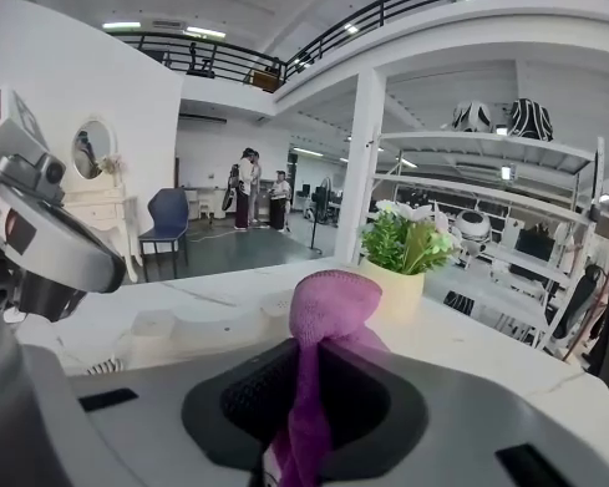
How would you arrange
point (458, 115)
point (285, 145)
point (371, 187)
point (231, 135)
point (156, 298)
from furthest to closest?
point (285, 145), point (231, 135), point (371, 187), point (458, 115), point (156, 298)

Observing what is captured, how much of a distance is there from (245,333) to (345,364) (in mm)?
155

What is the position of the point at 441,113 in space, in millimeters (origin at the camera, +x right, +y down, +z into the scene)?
(2296, -2209, 2369)

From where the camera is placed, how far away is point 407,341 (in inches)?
8.89

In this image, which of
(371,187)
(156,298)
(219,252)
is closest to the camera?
(156,298)

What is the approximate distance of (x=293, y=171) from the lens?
16.116 feet

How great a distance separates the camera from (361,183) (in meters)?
1.931

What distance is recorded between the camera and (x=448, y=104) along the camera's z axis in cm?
201.0

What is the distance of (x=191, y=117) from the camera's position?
10.407 ft

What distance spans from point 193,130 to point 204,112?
454 mm

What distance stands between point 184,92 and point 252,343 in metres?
4.106

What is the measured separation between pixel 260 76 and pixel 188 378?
475.6cm

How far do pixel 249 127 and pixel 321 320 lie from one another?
5.086 metres

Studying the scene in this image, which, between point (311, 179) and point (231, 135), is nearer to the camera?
point (231, 135)

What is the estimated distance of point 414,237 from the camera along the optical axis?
0.799ft

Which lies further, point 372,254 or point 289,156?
point 289,156

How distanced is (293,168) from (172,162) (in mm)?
3552

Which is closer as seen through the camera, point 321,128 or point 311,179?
point 321,128

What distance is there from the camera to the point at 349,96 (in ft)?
8.626

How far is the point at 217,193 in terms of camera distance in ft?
13.786

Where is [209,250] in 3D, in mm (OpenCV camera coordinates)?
(-1345, 104, 2521)

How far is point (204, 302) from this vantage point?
0.897 ft

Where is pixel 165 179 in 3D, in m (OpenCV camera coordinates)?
(-1.523, -0.693, 1.739)
